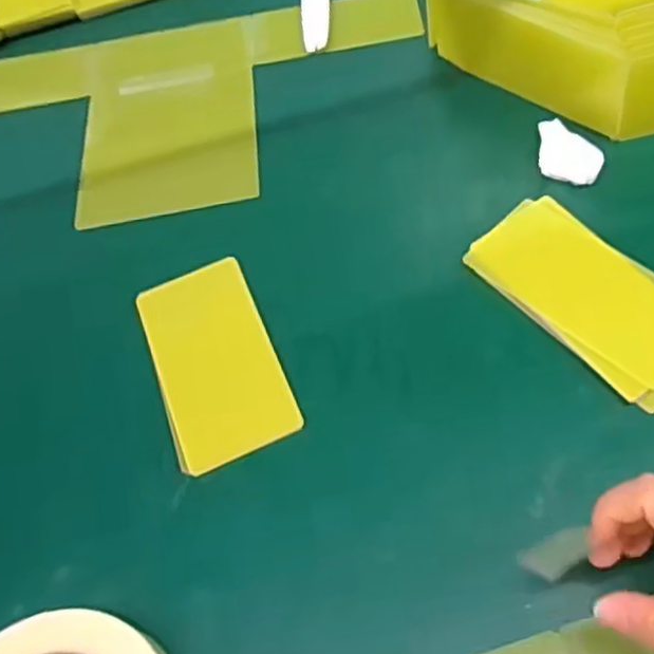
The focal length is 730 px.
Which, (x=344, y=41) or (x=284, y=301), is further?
(x=344, y=41)

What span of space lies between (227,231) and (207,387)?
4.82 inches

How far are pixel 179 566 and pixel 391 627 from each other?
0.376ft

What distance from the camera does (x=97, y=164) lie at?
568 millimetres

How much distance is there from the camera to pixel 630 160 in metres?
0.47

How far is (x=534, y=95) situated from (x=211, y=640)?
40.9 cm

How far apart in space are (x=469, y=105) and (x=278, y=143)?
5.71 inches

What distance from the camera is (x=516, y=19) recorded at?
1.586 feet

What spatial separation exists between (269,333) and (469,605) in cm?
19.7

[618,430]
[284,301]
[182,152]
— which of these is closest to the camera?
[618,430]

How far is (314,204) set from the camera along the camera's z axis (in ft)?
1.67

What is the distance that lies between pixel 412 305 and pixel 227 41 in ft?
1.00

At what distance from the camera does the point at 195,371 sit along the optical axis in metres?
0.45

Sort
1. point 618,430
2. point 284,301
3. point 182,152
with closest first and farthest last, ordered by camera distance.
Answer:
point 618,430
point 284,301
point 182,152

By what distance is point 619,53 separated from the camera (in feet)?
1.44

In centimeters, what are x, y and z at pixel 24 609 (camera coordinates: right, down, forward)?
(-15.1, 14.5, 39.7)

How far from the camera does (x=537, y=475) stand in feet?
1.23

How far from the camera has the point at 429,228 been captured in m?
0.47

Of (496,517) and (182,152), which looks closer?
(496,517)

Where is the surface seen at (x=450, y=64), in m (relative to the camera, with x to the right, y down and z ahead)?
(0.101, -0.206, 0.559)

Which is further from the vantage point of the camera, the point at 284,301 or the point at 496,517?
the point at 284,301

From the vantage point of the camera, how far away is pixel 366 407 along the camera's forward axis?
0.43 meters

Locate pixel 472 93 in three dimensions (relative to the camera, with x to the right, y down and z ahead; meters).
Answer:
(0.113, -0.176, 0.535)
